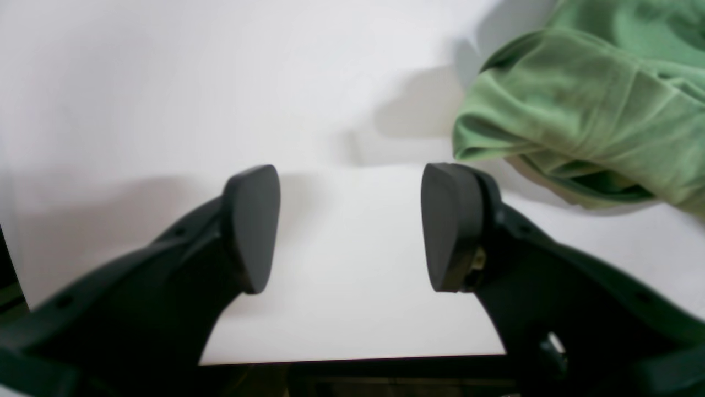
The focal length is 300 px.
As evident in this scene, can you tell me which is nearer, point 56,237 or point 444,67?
point 444,67

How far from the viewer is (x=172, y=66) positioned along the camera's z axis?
0.186 meters

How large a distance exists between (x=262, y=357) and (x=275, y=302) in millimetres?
49

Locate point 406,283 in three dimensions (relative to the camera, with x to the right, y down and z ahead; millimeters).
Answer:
(29, 49, 181)

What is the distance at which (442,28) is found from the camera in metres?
0.149

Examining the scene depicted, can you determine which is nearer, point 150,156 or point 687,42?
point 687,42

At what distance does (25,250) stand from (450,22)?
1.220 feet

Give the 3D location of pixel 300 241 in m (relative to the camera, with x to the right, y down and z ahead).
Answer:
(-0.037, 0.026, 0.192)

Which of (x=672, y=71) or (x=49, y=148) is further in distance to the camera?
(x=49, y=148)

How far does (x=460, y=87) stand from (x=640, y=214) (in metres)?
0.108

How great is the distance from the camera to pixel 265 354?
8.65 inches

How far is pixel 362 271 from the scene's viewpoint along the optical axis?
18.6 centimetres

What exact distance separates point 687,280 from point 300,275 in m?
0.209

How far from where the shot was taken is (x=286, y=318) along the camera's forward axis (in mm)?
208

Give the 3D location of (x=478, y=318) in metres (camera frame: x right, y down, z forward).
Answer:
(0.070, 0.068, 0.174)

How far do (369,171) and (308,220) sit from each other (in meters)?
0.050

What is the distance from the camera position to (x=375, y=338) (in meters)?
0.194

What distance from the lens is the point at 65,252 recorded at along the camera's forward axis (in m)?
0.243

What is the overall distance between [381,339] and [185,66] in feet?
0.692

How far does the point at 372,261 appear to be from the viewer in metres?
0.183

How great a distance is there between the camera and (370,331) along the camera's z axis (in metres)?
0.193
